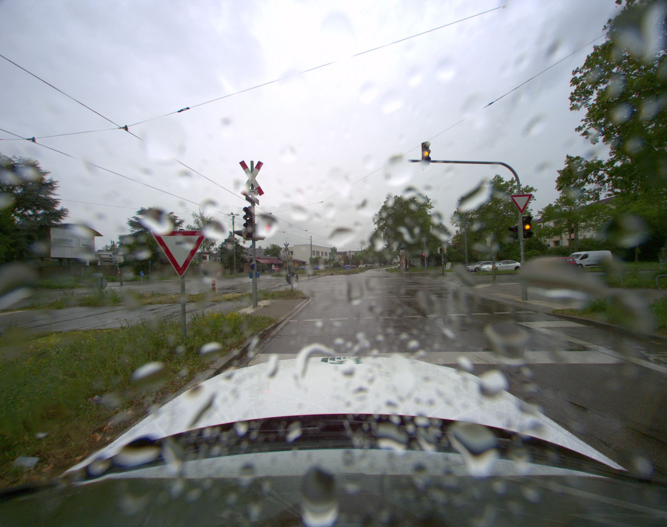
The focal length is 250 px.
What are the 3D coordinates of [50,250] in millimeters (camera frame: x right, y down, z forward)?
(-45027, -1830, 39068)

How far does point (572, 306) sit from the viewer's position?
7.26 meters

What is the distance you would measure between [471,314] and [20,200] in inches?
2185

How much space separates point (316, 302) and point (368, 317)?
319 cm

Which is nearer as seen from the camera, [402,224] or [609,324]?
[609,324]

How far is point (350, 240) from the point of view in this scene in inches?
1430

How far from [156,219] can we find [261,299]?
72511 millimetres

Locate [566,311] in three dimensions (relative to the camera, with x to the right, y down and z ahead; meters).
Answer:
(6.26, 1.34, 6.84)

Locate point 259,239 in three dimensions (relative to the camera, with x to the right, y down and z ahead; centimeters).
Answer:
(-288, -82, 905)

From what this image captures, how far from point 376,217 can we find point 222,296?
152 ft

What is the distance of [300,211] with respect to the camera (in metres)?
9.52

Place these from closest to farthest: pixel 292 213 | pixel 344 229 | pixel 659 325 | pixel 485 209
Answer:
1. pixel 659 325
2. pixel 292 213
3. pixel 344 229
4. pixel 485 209

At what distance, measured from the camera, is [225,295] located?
12.6 metres

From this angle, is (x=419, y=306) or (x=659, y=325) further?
(x=419, y=306)

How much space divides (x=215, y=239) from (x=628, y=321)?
54028 millimetres

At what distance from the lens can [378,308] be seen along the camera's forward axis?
818 centimetres

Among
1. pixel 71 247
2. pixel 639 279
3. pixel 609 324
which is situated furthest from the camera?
pixel 71 247

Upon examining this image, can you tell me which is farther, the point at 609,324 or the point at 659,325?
the point at 609,324

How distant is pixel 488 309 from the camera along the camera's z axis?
7794 mm

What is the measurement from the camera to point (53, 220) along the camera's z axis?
37837mm

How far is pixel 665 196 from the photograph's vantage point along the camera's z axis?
129ft

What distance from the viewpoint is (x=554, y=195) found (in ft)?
29.3

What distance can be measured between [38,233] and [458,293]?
5615 centimetres
